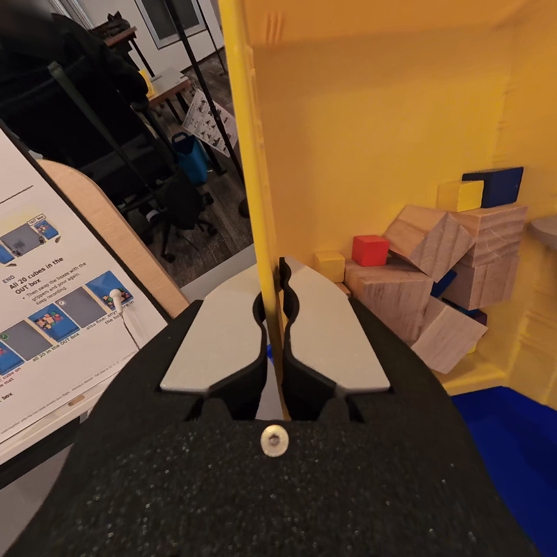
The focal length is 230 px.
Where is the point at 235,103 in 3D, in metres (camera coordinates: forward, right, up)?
(0.078, -0.015, 0.059)

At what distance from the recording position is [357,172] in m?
0.171

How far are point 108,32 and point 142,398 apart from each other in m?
4.128

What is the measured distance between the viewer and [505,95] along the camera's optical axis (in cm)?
16.4

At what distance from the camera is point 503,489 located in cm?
22.4

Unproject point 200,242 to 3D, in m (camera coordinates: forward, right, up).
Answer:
(1.694, -0.565, 0.260)

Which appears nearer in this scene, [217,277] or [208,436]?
[208,436]

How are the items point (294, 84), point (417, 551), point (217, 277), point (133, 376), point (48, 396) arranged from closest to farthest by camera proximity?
point (417, 551) < point (133, 376) < point (294, 84) < point (48, 396) < point (217, 277)

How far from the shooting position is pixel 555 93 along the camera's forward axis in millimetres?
146

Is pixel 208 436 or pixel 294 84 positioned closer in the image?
pixel 208 436

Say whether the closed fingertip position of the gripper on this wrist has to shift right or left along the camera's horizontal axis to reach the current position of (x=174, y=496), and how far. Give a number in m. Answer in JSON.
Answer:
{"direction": "left", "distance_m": 0.017}

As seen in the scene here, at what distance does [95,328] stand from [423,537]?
31.3 centimetres

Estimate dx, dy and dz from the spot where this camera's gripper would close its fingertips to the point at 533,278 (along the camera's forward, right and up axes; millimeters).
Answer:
(34, 195, -9)

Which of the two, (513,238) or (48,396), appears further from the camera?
(48,396)

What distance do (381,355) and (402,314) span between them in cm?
11.1

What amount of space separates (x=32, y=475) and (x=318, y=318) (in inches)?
22.99

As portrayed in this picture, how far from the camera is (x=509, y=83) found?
161 millimetres

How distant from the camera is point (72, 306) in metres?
0.246

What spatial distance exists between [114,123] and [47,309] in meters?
1.265

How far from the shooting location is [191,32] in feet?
3.446

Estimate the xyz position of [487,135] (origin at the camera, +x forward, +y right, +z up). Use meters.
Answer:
(0.172, 0.154, 0.105)

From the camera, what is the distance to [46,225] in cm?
22.0

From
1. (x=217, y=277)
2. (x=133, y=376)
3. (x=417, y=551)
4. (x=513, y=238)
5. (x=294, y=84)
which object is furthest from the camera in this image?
(x=217, y=277)

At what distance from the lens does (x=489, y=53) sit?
154 millimetres

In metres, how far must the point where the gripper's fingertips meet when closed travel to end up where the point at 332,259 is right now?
0.053

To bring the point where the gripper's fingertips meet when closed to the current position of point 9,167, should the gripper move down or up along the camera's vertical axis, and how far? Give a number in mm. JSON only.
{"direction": "up", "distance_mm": 86}

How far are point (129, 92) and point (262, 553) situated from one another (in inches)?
66.06
